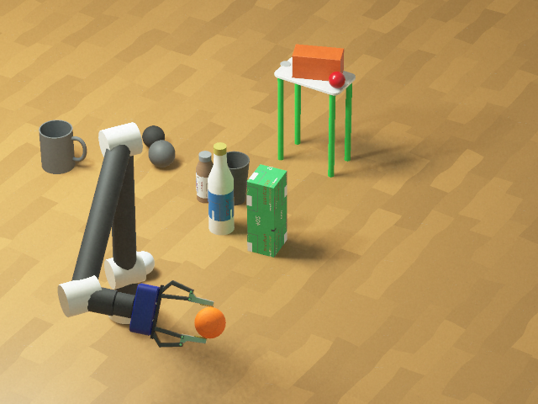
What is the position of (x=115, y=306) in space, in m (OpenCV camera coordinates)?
(-0.303, 0.206, 4.093)

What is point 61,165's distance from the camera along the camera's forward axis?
5059mm

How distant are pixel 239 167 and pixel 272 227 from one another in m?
0.217

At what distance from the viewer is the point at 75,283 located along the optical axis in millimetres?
4105

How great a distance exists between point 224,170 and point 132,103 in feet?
2.091

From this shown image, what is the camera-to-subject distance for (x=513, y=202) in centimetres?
496.9

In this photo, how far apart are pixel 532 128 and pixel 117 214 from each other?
1.289 meters

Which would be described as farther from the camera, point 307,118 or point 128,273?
point 307,118

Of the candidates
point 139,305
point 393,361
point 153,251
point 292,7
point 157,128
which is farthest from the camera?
point 292,7

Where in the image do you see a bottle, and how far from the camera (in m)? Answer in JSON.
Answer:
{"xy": [203, 175], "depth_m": 4.923}

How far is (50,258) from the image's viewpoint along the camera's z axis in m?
4.791

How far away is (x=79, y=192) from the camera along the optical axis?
5.009 meters

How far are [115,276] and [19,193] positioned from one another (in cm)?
59.1

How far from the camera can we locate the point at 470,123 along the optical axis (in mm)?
5252

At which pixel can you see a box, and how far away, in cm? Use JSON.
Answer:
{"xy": [266, 210], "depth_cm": 472.3}

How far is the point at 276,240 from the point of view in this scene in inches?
188.00

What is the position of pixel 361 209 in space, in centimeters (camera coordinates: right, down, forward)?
(22.2, 1.7, 494.8)

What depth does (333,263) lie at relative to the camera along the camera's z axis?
15.655 feet

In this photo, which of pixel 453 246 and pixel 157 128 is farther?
pixel 157 128
